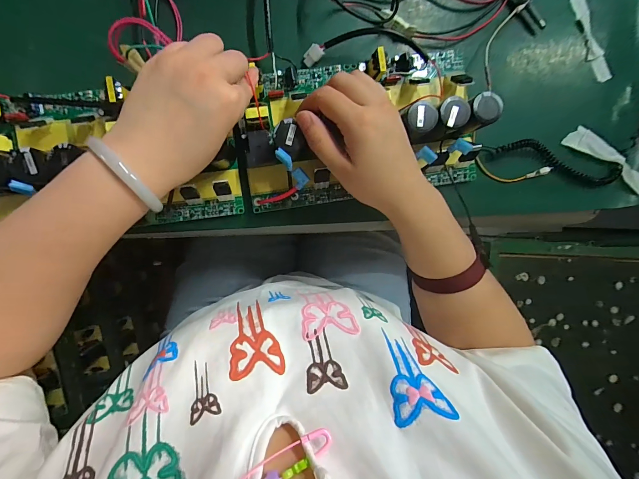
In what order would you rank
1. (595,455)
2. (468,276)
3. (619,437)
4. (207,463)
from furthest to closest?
(619,437)
(468,276)
(595,455)
(207,463)

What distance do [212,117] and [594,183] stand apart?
15.76 inches

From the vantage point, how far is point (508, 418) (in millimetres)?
227

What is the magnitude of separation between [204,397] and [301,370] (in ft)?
0.224

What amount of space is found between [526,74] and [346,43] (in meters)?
0.201

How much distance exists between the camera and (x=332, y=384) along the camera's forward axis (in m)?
0.223

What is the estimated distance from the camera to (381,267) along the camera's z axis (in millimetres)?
496

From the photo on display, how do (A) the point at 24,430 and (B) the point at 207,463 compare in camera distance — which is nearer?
(B) the point at 207,463

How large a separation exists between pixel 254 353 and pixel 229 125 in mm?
166

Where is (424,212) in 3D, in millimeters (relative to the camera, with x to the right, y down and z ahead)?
(89, -24, 273)

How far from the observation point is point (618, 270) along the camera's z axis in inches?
24.24

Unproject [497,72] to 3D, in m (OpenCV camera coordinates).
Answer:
(0.196, -0.185, 0.352)

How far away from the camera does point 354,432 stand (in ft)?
0.639

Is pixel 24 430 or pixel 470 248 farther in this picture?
pixel 470 248

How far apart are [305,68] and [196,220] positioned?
19.5 centimetres

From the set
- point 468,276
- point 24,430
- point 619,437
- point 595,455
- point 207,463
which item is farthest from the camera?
point 619,437

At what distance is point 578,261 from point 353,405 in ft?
2.041

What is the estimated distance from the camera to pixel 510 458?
0.197 metres

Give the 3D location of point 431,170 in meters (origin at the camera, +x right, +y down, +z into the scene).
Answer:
(0.118, -0.074, 0.340)

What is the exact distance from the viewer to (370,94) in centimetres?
25.8

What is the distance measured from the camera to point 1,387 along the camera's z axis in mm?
202

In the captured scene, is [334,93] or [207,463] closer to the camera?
[207,463]

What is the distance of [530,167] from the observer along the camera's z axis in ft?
1.150
